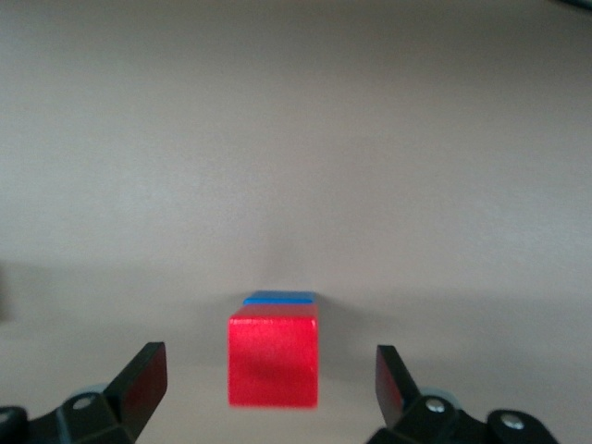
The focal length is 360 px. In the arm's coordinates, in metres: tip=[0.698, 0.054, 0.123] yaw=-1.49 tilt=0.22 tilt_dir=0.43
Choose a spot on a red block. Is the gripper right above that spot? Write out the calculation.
Red block: pixel (272, 338)
Spot straight below the gripper: (282, 339)
Offset right in the image ≈ -0.006 m
Offset up in the image ≈ 0.000 m
Image right, in the arm's axes = (cos(yaw), sin(yaw)) = (cos(-1.49), sin(-1.49)) = (0.081, -0.997)
Image up, in the arm's axes = (-sin(yaw), cos(yaw)) = (0.997, 0.081)
Move = offset right × image right + offset up × image up = -0.006 × (0.081, -0.997) + 0.000 × (0.997, 0.081) = (0.000, 0.006) m
Goal = tip + move = (0.698, 0.054) + (0.000, 0.006) = (0.698, 0.060) m
Length of the move = √(0.000² + 0.006²) = 0.006 m
Lined up (within 0.02 m)? 0.006 < 0.02, so yes
